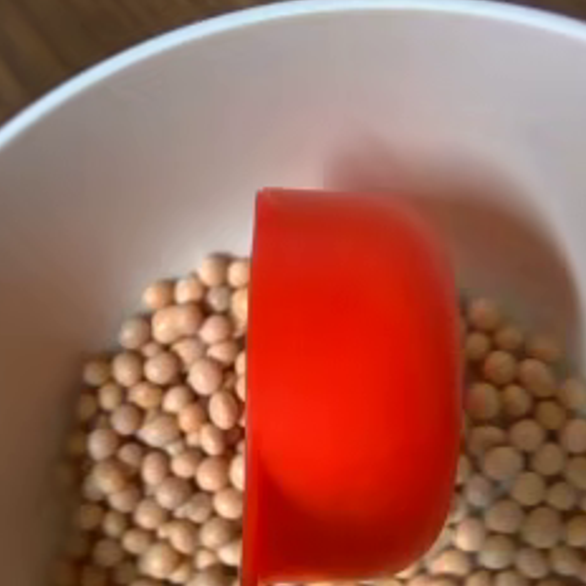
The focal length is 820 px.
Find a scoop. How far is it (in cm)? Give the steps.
Location: (352, 289)
Edge pixels: (348, 579), (358, 195)
Size in pixels = √((358 − 348)² + (579 − 195)²) = 384 px
Physical size ≈ 5.4 cm
Distance from the camera = focal length × physical size / size in pixels = 820 × 5.4 / 384 = 11.5 cm
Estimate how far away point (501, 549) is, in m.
0.163
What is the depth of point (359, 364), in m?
0.102
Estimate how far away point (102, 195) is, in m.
0.138
